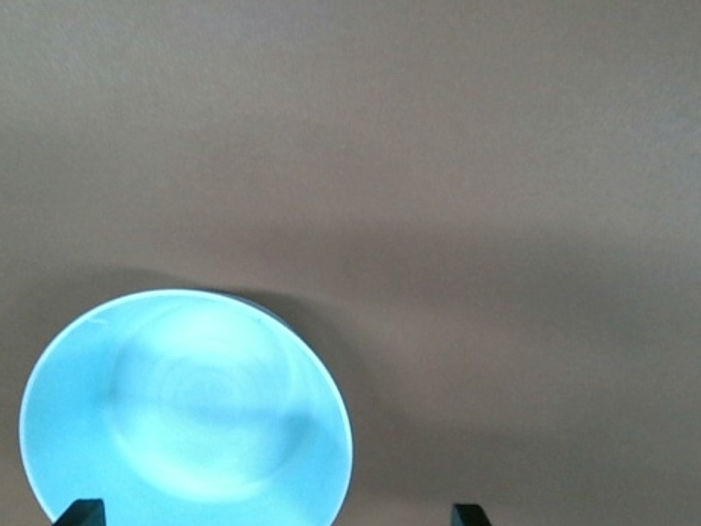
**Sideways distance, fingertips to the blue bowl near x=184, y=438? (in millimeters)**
48mm left

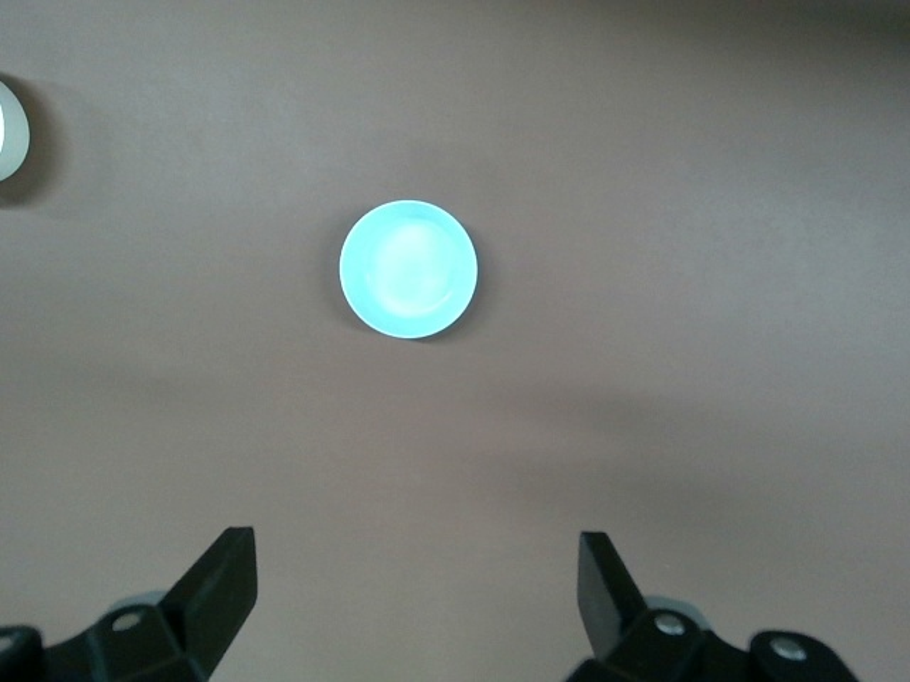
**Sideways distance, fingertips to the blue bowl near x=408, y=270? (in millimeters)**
33mm left

